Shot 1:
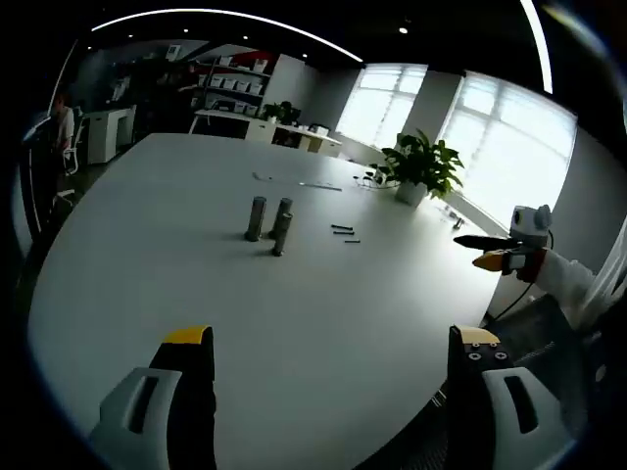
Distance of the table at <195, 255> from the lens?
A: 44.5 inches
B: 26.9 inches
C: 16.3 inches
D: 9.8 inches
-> D
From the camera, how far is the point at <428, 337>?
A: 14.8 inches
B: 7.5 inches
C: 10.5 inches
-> C
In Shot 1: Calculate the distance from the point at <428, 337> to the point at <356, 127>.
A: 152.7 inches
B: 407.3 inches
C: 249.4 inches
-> A
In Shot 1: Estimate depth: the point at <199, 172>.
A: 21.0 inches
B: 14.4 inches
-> A
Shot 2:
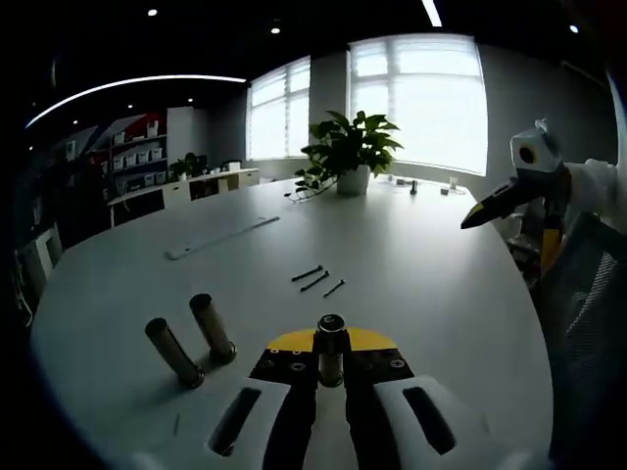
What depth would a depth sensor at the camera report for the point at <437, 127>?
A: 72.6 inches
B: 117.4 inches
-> A
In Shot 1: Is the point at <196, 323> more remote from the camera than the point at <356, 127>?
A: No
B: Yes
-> A
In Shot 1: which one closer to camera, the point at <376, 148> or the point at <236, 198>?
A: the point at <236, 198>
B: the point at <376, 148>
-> A
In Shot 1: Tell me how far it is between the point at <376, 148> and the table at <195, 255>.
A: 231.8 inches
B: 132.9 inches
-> B
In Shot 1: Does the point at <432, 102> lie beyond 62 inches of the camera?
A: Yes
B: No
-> A
